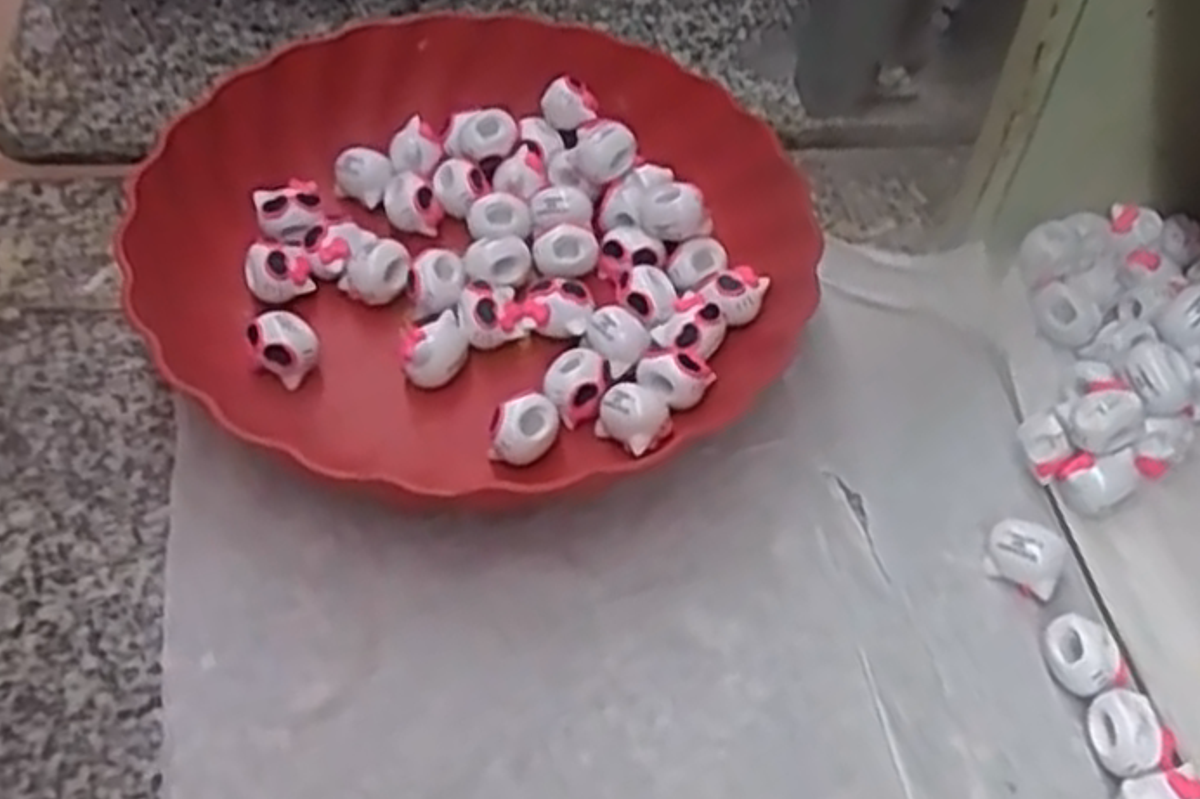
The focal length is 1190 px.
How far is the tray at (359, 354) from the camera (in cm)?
45.9
